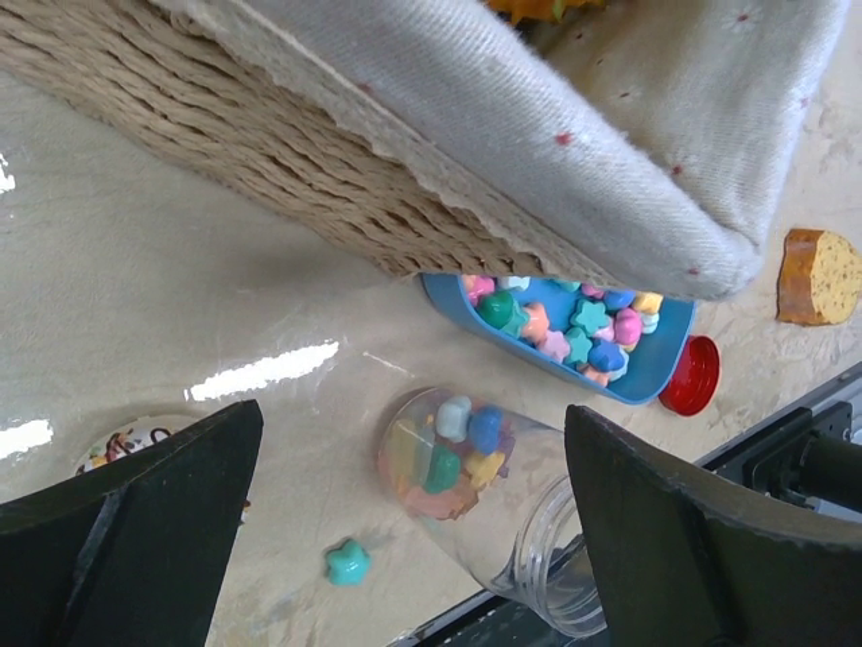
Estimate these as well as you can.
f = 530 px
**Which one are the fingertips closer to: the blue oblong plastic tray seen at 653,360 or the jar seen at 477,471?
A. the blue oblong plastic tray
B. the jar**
B. the jar

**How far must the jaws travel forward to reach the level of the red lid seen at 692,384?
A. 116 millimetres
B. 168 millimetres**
B. 168 millimetres

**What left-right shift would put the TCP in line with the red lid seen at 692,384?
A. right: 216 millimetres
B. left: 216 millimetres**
A. right: 216 millimetres

